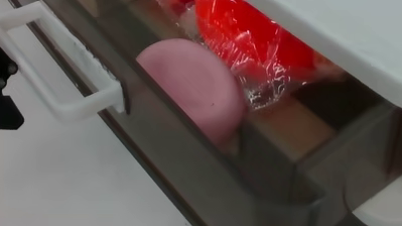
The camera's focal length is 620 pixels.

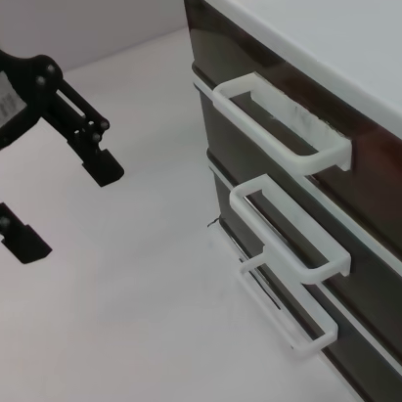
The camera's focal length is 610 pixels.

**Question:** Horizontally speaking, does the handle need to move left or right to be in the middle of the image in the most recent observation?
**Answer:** left

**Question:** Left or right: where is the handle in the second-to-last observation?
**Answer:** left

